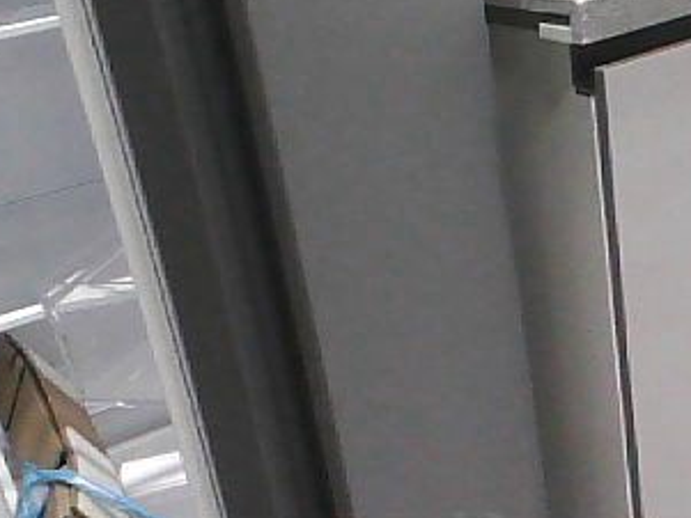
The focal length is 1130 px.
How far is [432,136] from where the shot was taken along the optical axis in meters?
0.943

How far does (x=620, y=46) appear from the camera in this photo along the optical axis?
1121 mm

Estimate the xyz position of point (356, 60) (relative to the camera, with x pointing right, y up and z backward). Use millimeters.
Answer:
(9, 150, -859)

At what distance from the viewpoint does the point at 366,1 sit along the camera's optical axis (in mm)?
855

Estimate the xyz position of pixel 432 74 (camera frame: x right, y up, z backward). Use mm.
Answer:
(72, 151, -927)

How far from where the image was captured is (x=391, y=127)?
2.968 feet

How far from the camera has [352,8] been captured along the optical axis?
33.33 inches

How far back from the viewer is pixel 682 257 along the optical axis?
1.227 meters

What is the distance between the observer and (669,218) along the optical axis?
1.202 metres

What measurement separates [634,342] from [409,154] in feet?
1.395

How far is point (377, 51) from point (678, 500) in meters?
0.719

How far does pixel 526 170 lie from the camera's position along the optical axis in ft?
4.064

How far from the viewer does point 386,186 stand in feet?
2.998

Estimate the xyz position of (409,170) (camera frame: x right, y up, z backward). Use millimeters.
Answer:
(53, 73, -932)
